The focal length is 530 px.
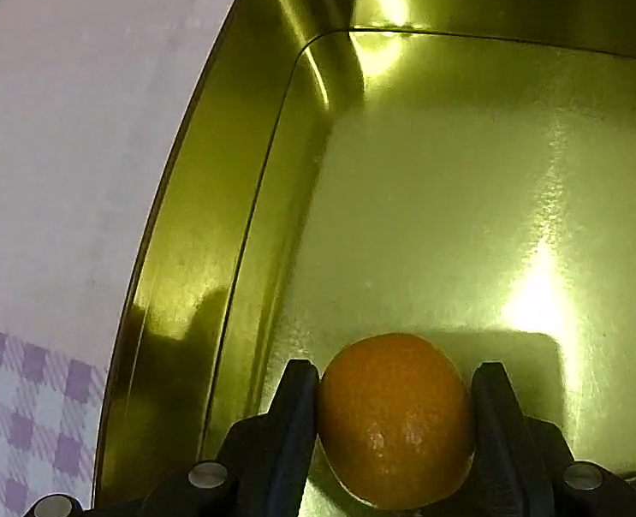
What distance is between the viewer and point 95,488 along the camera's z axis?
98 mm

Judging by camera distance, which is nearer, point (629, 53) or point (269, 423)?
point (269, 423)

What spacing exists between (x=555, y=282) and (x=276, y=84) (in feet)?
0.32

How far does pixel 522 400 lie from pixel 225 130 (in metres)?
0.10

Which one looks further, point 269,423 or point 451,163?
point 451,163

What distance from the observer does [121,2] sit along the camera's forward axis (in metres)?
0.21

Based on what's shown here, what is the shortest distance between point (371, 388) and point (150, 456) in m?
0.06

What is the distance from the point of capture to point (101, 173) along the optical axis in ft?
0.59

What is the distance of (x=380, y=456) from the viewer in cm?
10.1

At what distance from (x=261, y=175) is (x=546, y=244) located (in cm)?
8.4

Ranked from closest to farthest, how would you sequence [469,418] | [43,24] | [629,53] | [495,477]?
[495,477] → [469,418] → [629,53] → [43,24]

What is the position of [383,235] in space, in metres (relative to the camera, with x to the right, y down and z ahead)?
(0.018, -0.006, 0.146)

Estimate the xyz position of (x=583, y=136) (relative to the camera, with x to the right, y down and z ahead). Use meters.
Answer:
(0.077, -0.036, 0.137)

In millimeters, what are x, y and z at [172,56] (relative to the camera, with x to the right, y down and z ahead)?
(-58, -76, 188)

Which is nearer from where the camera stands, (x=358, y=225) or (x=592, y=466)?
(x=592, y=466)

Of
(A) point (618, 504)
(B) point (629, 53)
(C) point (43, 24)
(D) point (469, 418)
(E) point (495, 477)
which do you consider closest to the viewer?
(A) point (618, 504)

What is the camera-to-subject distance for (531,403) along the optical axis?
0.12 metres

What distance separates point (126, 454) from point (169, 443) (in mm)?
18

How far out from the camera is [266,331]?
147 mm

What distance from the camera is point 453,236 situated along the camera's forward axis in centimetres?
14.0

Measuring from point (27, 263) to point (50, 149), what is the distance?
0.05 meters

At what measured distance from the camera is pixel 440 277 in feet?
0.45

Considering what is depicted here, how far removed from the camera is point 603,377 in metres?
0.12
